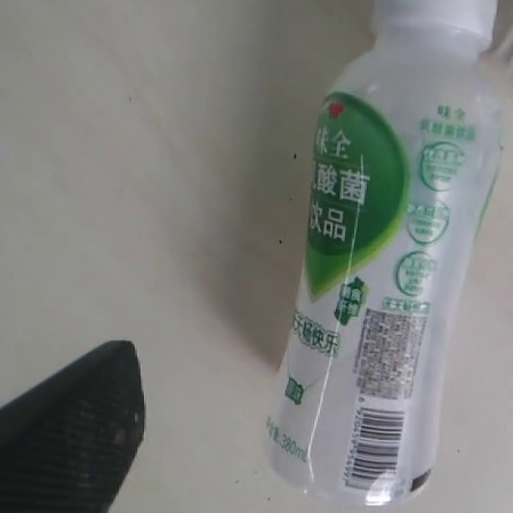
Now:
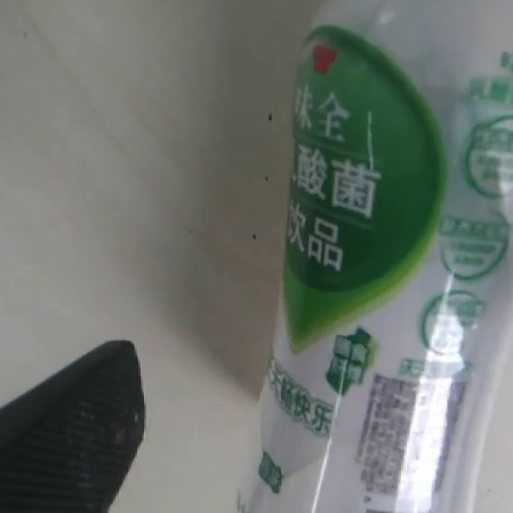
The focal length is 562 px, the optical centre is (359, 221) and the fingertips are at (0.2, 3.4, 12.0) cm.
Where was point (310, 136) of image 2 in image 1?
[326, 157]
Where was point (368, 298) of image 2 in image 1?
[361, 258]
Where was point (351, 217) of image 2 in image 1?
[351, 205]
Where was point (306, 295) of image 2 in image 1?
[321, 260]
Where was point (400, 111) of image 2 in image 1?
[381, 140]
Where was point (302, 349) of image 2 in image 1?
[318, 298]
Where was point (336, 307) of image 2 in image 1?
[341, 266]
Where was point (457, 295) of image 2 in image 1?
[418, 254]
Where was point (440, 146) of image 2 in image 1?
[405, 160]
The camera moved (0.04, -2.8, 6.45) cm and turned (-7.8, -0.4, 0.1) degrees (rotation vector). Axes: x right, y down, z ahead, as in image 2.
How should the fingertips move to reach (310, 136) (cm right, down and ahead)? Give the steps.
In image 1: (326, 157)
Lens distortion: small
With the camera's turn undone = (326, 157) rotated by (7.8, 0.4, -0.1) degrees = (329, 78)
Shift in y = 78 − 136 = -58 px
Pixels from centre = 78 − 221 = -143 px
Depth = (focal length × move down − pixels from centre × move ahead) ÷ shift = (562 × (-2.8) − (-143) × 6.45) ÷ (-58) = (-1573.6 − (-922.35)) ÷ (-58) = -651.25 ÷ (-58) = 11.2 cm
Right of the camera = (x − centre x) × depth ÷ focal length = (310 − 359) × 11.2 ÷ 562 = -1.0 cm
Down from the camera = (y − centre y) × depth ÷ focal length = (136 − 221) × 11.2 ÷ 562 = -1.7 cm
From the fingertips = (right, down, depth) − fingertips = (-1.0, -1.7, 11.2) − (0.2, 3.4, 12.0) = (-1.2, -5.1, -0.8) cm
Would the fingertips close on that exact spot? no
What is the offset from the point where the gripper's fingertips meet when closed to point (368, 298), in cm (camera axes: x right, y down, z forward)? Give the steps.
In image 1: (361, 258)
Lens distortion: small
With the camera's turn undone = (361, 258) rotated by (7.8, 0.4, -0.1) degrees = (365, 181)
Shift in y = 181 − 298 = -117 px
Pixels from centre = 181 − 221 = -40 px
Depth = (focal length × move down − pixels from centre × move ahead) ÷ shift = (562 × (-2.8) − (-40) × 6.45) ÷ (-117) = (-1573.6 − (-258)) ÷ (-117) = -1315.6 ÷ (-117) = 11.2 cm
Right of the camera = (x − centre x) × depth ÷ focal length = (368 − 359) × 11.2 ÷ 562 = 0.2 cm
Down from the camera = (y − centre y) × depth ÷ focal length = (298 − 221) × 11.2 ÷ 562 = 1.5 cm
From the fingertips = (right, down, depth) − fingertips = (0.2, 1.5, 11.2) − (0.2, 3.4, 12.0) = (0.0, -1.9, -0.8) cm
Would the fingertips close on that exact spot? no
